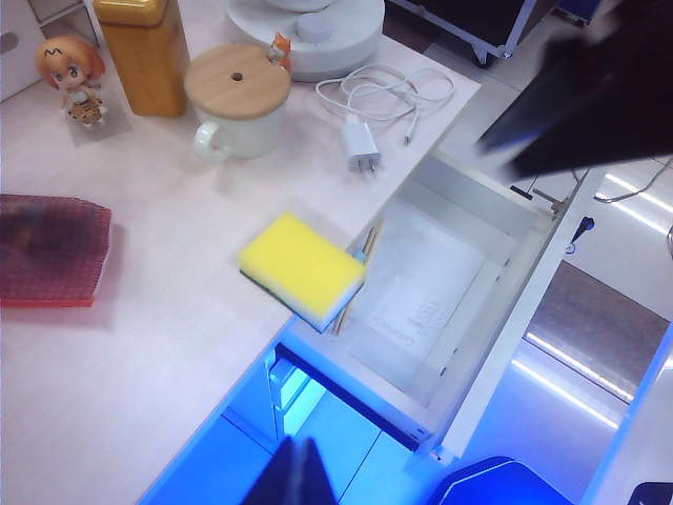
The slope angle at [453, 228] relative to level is 1°.
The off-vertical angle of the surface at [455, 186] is 4°.
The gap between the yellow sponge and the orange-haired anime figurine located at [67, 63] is 228 mm.
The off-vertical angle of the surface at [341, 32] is 88°.
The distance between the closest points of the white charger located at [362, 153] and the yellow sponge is 107 mm.
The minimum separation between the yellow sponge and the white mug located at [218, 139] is 91 mm.
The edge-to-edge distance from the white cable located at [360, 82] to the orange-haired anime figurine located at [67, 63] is 235 mm.
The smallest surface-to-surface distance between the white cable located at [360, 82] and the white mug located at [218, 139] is 104 mm.
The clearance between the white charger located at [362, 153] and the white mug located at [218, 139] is 68 mm.
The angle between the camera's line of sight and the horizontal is 59°.
